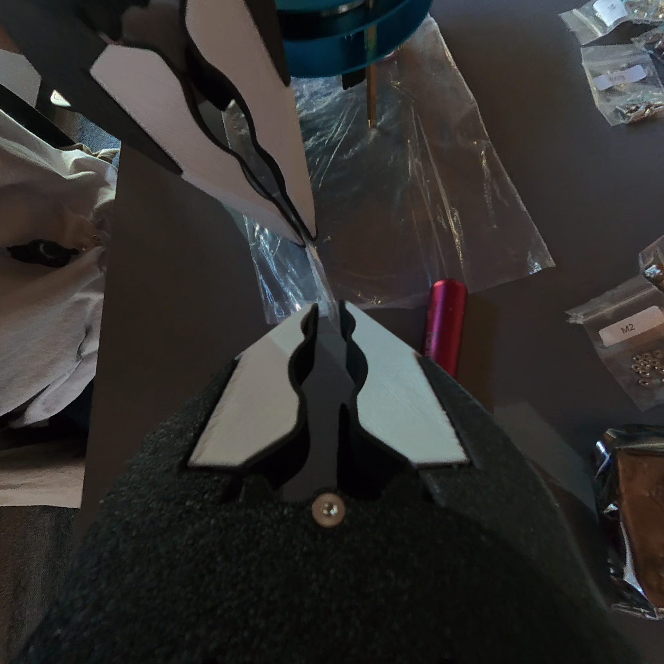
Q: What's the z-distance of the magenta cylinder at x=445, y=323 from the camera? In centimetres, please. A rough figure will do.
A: 15 centimetres
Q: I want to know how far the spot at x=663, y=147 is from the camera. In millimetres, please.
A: 165 millimetres
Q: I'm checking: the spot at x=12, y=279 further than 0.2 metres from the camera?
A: yes
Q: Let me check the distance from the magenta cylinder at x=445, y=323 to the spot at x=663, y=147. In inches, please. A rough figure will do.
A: 7 inches
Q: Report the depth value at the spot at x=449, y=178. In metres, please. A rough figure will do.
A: 0.18 metres
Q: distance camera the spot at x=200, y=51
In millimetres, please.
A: 106 millimetres
